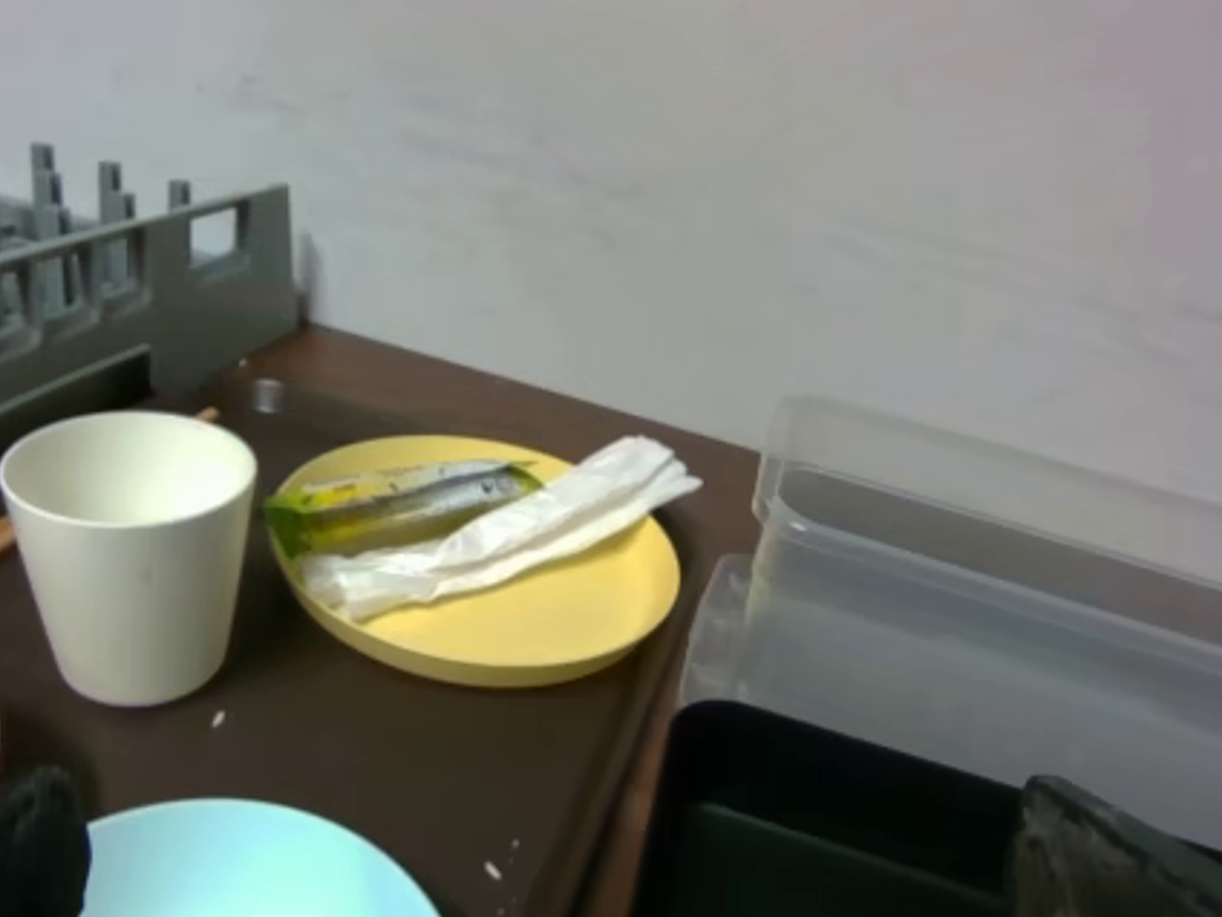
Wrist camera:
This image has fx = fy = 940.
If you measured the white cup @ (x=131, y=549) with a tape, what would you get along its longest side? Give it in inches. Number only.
4
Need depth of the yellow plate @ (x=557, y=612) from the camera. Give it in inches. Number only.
16
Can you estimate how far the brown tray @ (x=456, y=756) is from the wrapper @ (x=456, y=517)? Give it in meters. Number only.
0.13
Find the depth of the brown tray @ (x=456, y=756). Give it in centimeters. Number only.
33
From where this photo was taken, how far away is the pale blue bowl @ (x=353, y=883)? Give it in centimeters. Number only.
25
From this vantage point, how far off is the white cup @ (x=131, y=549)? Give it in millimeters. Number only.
280
